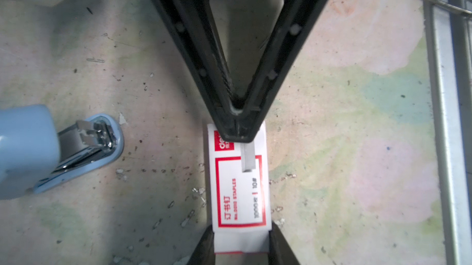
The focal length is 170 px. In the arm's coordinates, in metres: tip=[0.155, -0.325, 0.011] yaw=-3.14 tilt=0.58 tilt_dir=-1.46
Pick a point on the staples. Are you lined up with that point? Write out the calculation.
Staples: at (247, 160)
Going straight down, the gripper lands at: (239, 232)
Offset right in the picture ≈ 0.005 m
Offset up in the picture ≈ 0.036 m
Picture right, in the arm's axes = (cos(yaw), sin(yaw)) = (cos(-3.14), sin(-3.14)) = (-1.000, -0.002)
Picture up, in the arm's axes = (-sin(yaw), cos(yaw)) = (0.002, -1.000)
Move = offset right · picture right + offset up · picture up = 0.005 · (-1.000, -0.002) + 0.036 · (0.002, -1.000) = (-0.005, -0.036) m
Target = tip + move = (0.155, -0.325) + (-0.005, -0.036) = (0.150, -0.361) m
Distance to move = √((-0.005)² + (-0.036)²) = 0.036 m
Lined up (within 0.02 m)? 0.036 ≥ 0.02, so no
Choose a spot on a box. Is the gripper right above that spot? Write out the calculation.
Box: at (238, 196)
Going straight down, the gripper lands at: (239, 232)
Offset right in the picture ≈ 0.001 m
Offset up in the picture ≈ 0.020 m
Picture right, in the arm's axes = (cos(yaw), sin(yaw)) = (cos(-3.14), sin(-3.14)) = (-1.000, -0.002)
Picture up, in the arm's axes = (-sin(yaw), cos(yaw)) = (0.002, -1.000)
Move = offset right · picture right + offset up · picture up = 0.001 · (-1.000, -0.002) + 0.020 · (0.002, -1.000) = (-0.001, -0.020) m
Target = tip + move = (0.155, -0.325) + (-0.001, -0.020) = (0.154, -0.345) m
Distance to move = √((-0.001)² + (-0.020)²) = 0.02002 m
Lined up (within 0.02 m)? 0.02002 ≥ 0.02, so no
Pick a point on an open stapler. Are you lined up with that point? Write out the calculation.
Open stapler: at (39, 150)
Going straight down, the gripper lands at: (239, 232)
Offset right in the picture ≈ -0.078 m
Offset up in the picture ≈ 0.041 m
Picture right, in the arm's axes = (cos(yaw), sin(yaw)) = (cos(-3.14), sin(-3.14)) = (-1.000, -0.002)
Picture up, in the arm's axes = (-sin(yaw), cos(yaw)) = (0.002, -1.000)
Move = offset right · picture right + offset up · picture up = -0.078 · (-1.000, -0.002) + 0.041 · (0.002, -1.000) = (0.078, -0.041) m
Target = tip + move = (0.155, -0.325) + (0.078, -0.041) = (0.233, -0.366) m
Distance to move = √(0.078² + (-0.041)²) = 0.088 m
Lined up (within 0.02 m)? 0.088 ≥ 0.02, so no
